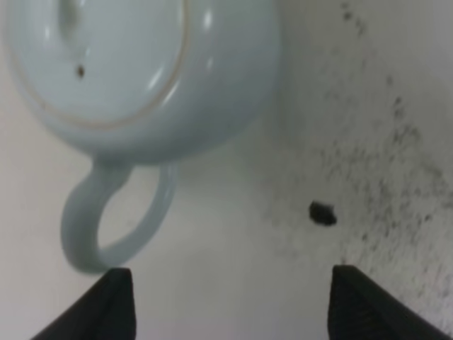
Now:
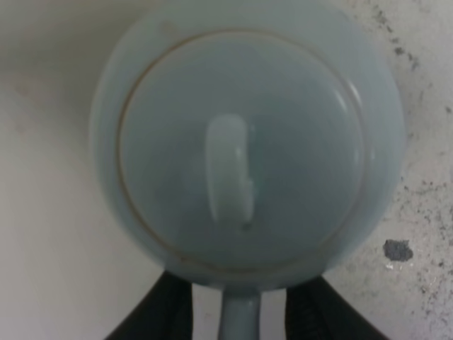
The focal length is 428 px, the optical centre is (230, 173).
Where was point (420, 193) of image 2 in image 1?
[351, 160]
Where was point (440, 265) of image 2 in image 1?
[363, 238]
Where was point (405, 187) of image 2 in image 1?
[337, 152]
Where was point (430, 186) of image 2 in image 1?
[362, 155]
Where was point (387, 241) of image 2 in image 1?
[313, 202]
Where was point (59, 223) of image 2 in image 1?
[43, 132]
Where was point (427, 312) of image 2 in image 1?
hidden
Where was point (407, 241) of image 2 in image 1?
[332, 207]
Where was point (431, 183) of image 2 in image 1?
[363, 152]
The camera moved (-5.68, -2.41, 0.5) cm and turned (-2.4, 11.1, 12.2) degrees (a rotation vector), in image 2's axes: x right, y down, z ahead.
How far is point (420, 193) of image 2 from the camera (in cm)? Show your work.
In image 1: (351, 160)
Lens distortion: small
Without the rotation = (351, 160) rotated by (2.4, -11.1, -12.2) degrees = (259, 127)
Shift in x = 259 - 420 = -161 px
Pixels from centre = 259 - 230 = 29 px
Depth = (focal length · move right - pixels from centre · move ahead) / shift = (428 · (-5.68) - 29 · 0.5) / (-161) = (-2431.04 - 14.5) / (-161) = -2445.54 / (-161) = 15.2 cm
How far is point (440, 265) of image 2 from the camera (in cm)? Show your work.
In image 1: (363, 238)
Lens distortion: small
Without the rotation = (363, 238) rotated by (2.4, -11.1, -12.2) degrees = (285, 198)
Shift in x = 285 - 440 = -155 px
Pixels from centre = 285 - 230 = 55 px
Depth = (focal length · move right - pixels from centre · move ahead) / shift = (428 · (-5.68) - 55 · 0.5) / (-155) = (-2431.04 - 27.5) / (-155) = -2458.54 / (-155) = 15.9 cm
